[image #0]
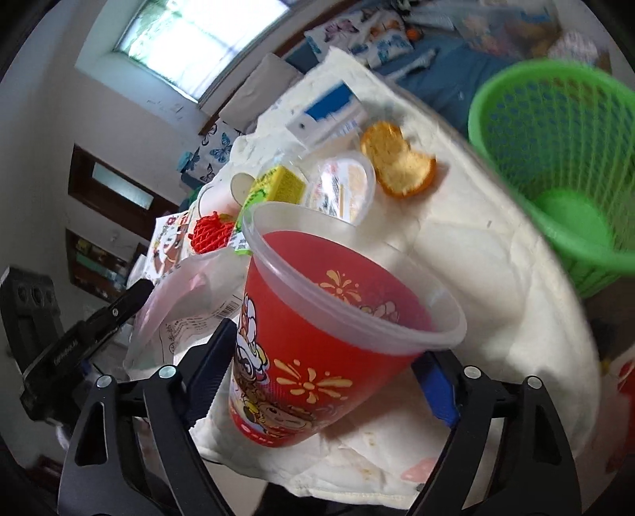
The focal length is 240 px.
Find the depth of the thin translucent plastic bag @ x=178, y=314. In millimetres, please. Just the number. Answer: 158
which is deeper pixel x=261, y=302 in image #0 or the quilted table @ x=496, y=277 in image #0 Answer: quilted table @ x=496, y=277 in image #0
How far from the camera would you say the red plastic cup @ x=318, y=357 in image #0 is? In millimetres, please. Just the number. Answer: 68
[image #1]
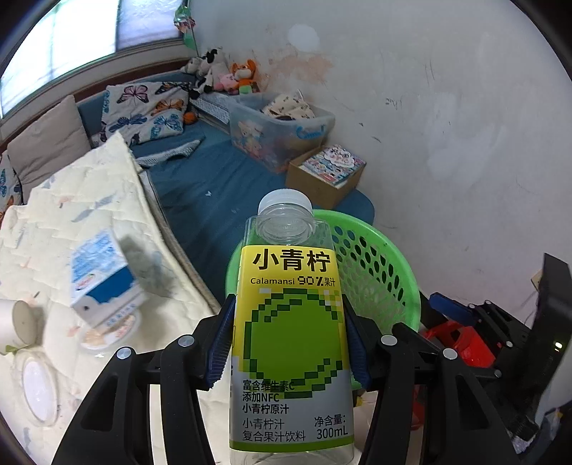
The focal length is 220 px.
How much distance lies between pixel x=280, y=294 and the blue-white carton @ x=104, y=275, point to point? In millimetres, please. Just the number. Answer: 135
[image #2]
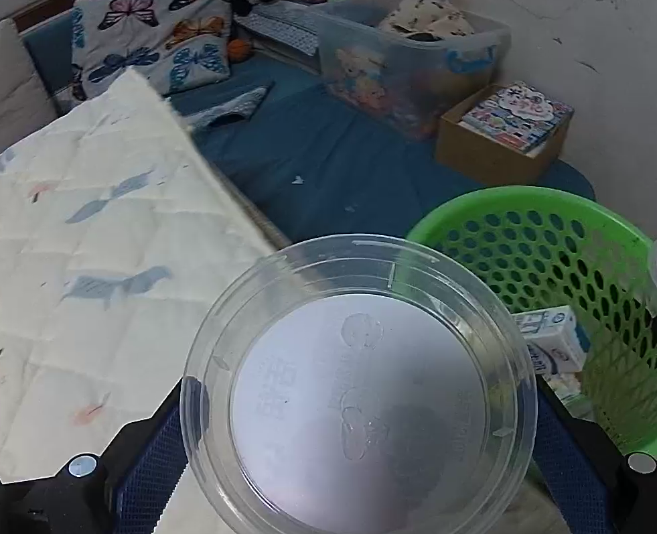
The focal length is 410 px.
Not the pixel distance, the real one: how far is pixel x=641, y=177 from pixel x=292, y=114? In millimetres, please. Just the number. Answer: 835
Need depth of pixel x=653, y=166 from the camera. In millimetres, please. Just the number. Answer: 640
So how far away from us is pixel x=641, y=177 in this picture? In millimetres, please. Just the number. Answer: 678
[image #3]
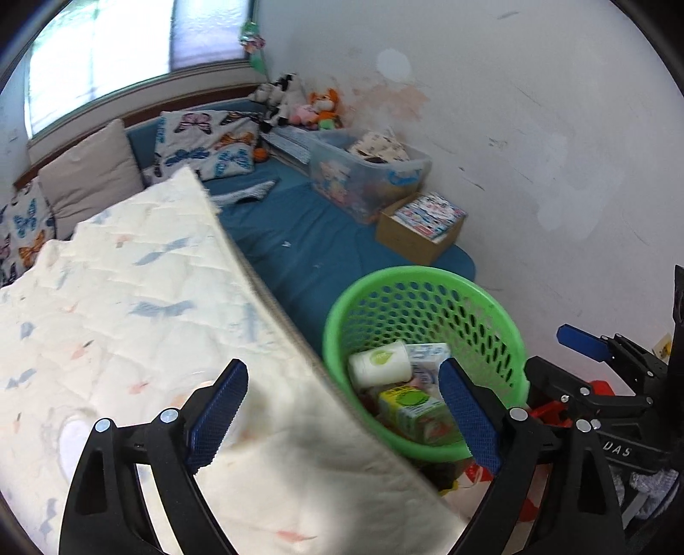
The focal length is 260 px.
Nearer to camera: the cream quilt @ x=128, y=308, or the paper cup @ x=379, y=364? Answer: cream quilt
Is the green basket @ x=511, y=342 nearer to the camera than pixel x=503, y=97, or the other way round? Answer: green basket @ x=511, y=342
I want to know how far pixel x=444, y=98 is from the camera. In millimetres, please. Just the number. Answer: 675
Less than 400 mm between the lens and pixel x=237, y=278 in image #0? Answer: yes
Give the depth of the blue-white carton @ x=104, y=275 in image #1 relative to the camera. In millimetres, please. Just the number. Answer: 122
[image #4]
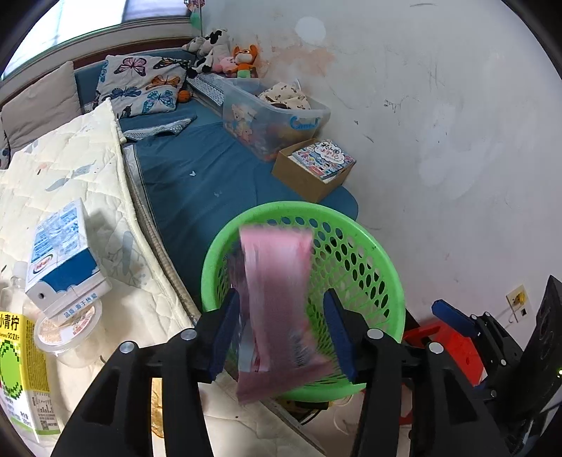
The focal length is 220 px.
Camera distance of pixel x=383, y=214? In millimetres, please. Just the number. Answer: 805
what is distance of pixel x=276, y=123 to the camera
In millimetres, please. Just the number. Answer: 693
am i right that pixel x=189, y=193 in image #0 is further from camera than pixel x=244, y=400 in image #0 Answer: yes
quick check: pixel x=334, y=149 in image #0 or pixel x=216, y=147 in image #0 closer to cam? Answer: pixel x=334, y=149 in image #0
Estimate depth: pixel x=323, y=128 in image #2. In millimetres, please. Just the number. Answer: 927
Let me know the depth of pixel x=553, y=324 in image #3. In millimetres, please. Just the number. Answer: 676
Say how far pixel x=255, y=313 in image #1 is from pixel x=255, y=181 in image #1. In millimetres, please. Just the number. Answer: 772
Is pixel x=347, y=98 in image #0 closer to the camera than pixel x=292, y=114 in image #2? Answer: yes
